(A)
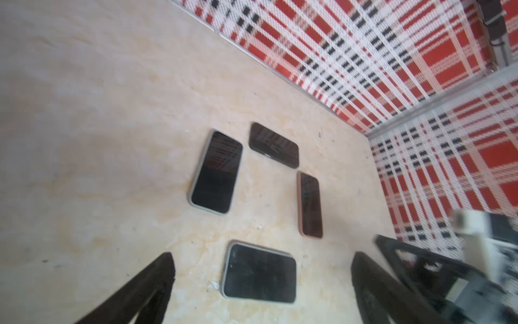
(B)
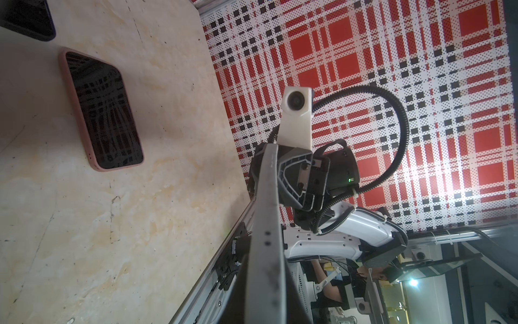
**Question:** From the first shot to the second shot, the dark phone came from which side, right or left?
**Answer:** right

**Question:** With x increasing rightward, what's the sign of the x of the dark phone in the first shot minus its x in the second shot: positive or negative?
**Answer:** positive

